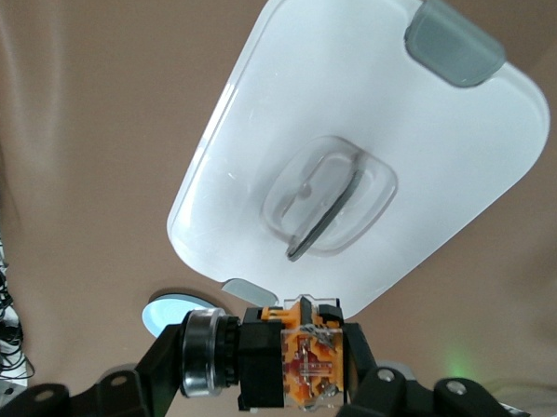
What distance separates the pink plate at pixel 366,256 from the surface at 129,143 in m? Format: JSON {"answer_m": null}
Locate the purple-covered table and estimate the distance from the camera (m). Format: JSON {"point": null, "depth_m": null}
0.1 meters: is the surface at 310,12 farther than that from the camera? Format: JSON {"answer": true}
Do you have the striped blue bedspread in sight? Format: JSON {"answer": false}
Next, the distance between the box at pixel 293,93 and the surface at 547,208. Use m. Format: JSON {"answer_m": 0.403}
